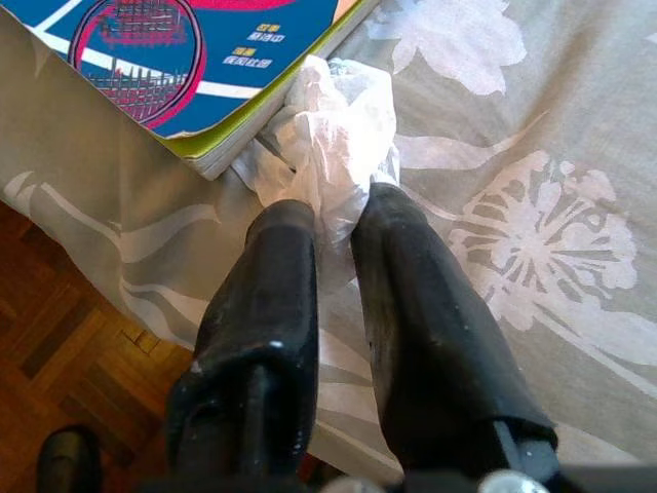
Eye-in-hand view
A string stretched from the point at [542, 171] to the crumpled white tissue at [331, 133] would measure 0.067 metres.
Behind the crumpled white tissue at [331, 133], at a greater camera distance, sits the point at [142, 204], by 0.021 metres.
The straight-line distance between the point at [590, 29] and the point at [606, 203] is 0.058 metres.
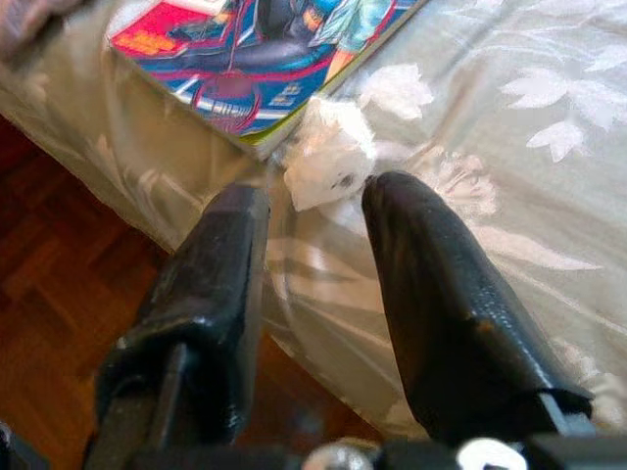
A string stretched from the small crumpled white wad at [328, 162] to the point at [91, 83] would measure 0.200 metres.
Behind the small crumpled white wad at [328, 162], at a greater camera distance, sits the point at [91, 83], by 0.088 metres.
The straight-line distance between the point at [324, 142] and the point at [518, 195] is 0.110 metres.
